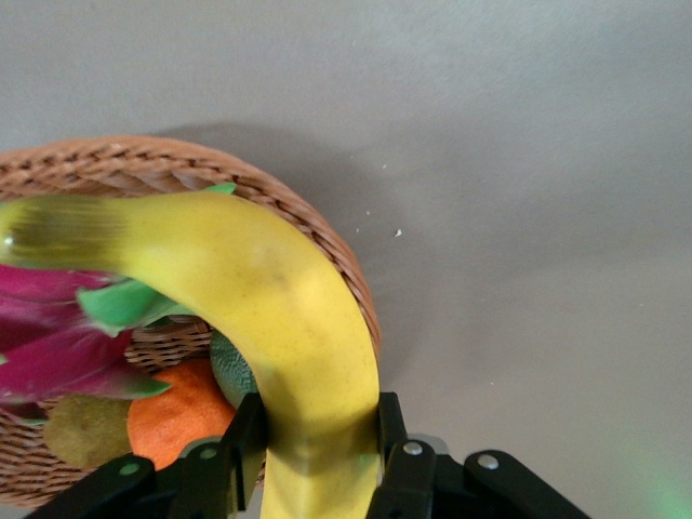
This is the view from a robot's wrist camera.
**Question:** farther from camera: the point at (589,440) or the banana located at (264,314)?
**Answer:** The point at (589,440).

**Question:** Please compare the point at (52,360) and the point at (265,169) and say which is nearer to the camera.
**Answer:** The point at (52,360).

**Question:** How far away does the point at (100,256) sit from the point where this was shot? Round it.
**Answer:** Roughly 10 centimeters.

